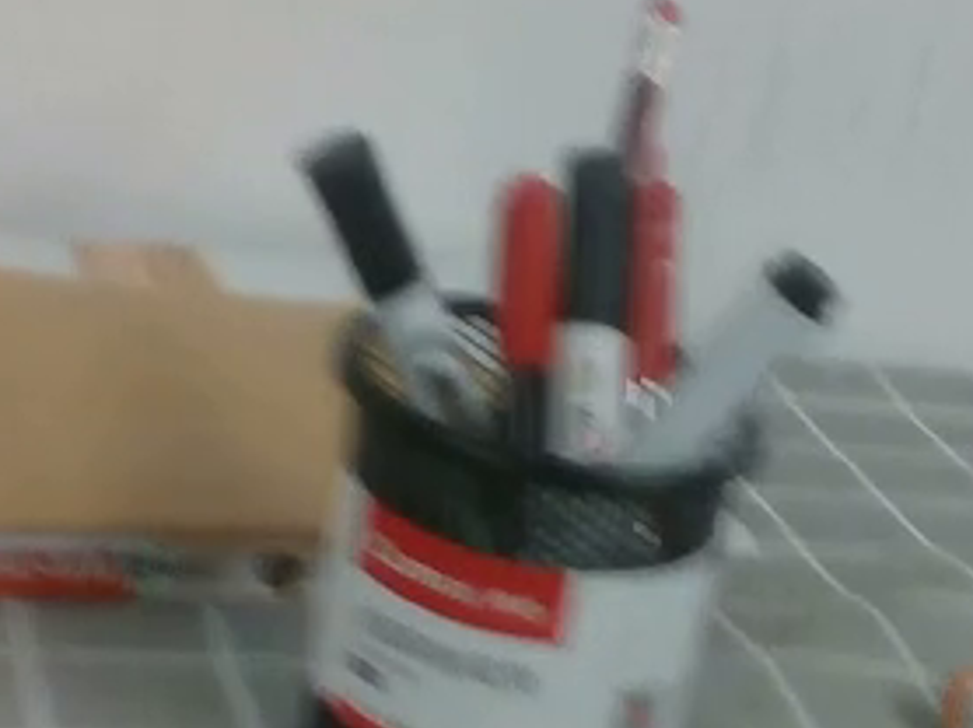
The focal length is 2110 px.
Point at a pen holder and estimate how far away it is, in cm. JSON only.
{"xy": [509, 603], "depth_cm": 41.5}
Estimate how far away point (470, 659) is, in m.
0.42
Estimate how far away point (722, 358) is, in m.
0.42
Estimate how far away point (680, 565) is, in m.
0.42
